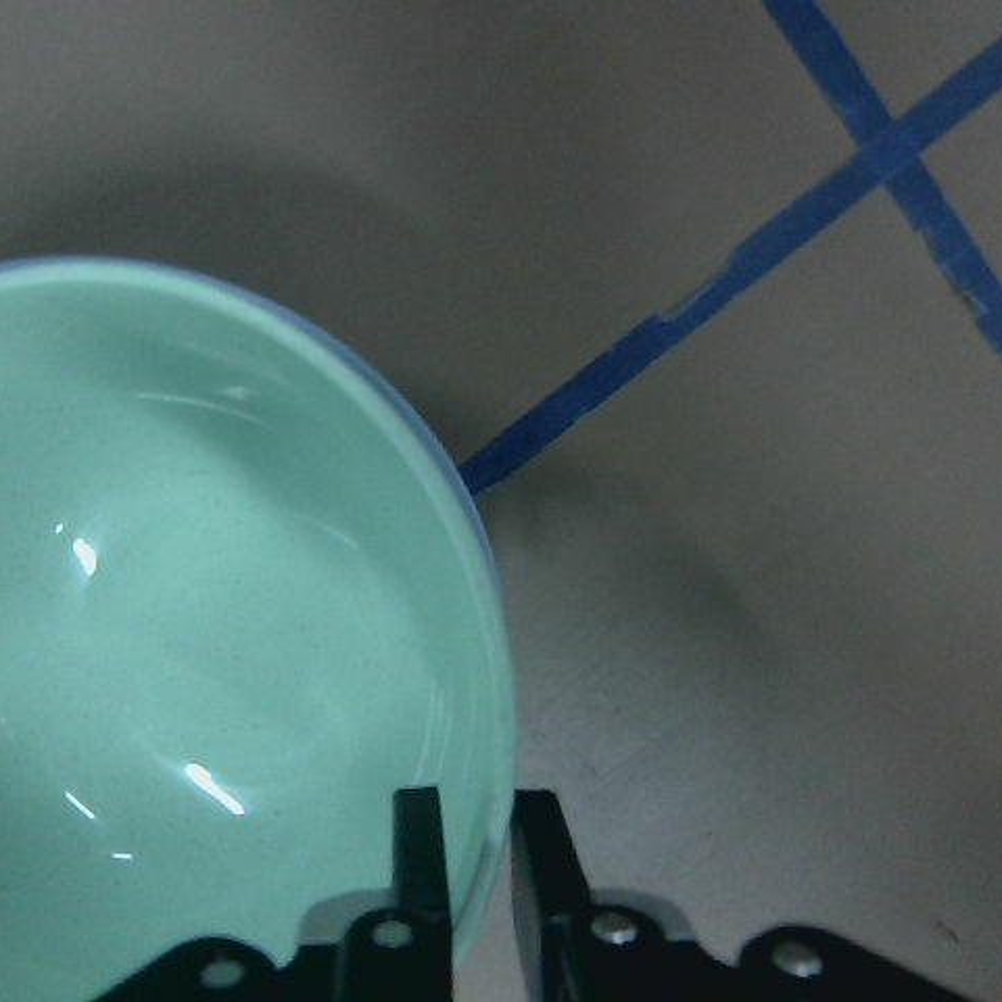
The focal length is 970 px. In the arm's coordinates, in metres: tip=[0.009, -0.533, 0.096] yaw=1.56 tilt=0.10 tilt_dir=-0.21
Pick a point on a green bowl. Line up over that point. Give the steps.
Green bowl: at (113, 600)
Going straight down, the gripper lands at: (475, 851)
Gap right in the picture ≈ -0.084 m
Gap up in the picture ≈ 0.019 m
Picture right, in the arm's axes = (cos(yaw), sin(yaw)) = (cos(1.56), sin(1.56)) = (0.011, 1.000)
Picture up, in the arm's axes = (-sin(yaw), cos(yaw)) = (-1.000, 0.011)
Move = gap right * picture right + gap up * picture up = -0.084 * (0.011, 1.000) + 0.019 * (-1.000, 0.011) = (-0.020, -0.084) m
Target = tip + move = (0.009, -0.533) + (-0.020, -0.084) = (-0.011, -0.617) m
Distance to move = sqrt((-0.020)^2 + (-0.084)^2) = 0.086 m
Already lined up (within 0.02 m)? 0.086 >= 0.02, so no
